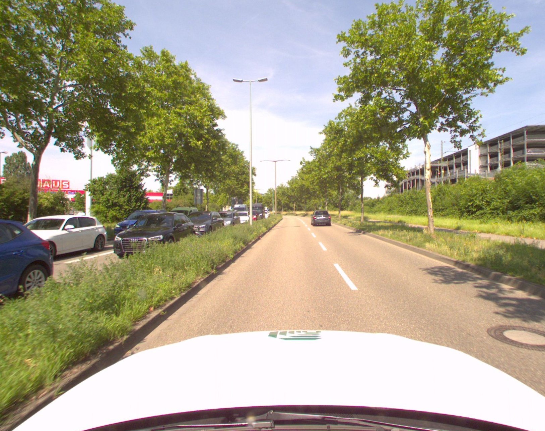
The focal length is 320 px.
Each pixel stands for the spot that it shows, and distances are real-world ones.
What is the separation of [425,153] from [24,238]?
47.8 ft

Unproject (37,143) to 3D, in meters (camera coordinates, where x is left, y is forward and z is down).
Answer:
(10.10, 14.54, -3.09)

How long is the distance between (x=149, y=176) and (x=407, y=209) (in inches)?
1344

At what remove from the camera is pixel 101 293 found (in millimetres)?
4006

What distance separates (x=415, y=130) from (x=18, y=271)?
1471cm

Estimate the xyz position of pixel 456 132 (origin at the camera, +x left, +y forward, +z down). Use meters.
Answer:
(-9.05, 15.33, -4.00)

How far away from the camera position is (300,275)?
25.1ft

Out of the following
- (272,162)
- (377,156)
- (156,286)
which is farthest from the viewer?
(272,162)

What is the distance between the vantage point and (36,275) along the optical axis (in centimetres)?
588

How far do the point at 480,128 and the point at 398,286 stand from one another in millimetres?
13269

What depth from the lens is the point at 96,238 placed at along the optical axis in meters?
13.0

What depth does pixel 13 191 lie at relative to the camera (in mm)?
22611

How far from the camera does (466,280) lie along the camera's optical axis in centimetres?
665

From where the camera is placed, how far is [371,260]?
9.54 meters

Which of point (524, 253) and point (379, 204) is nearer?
point (524, 253)

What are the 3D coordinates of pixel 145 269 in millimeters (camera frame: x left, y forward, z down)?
(2420, 6427, 1020)

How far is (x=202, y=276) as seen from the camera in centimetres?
699

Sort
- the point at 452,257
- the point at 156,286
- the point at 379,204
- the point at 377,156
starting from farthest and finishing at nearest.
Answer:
the point at 379,204, the point at 377,156, the point at 452,257, the point at 156,286

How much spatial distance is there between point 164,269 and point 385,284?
4.40 meters

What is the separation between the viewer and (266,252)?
480 inches

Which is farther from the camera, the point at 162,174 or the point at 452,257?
the point at 162,174

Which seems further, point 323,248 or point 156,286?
point 323,248

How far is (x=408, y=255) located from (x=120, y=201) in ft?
110
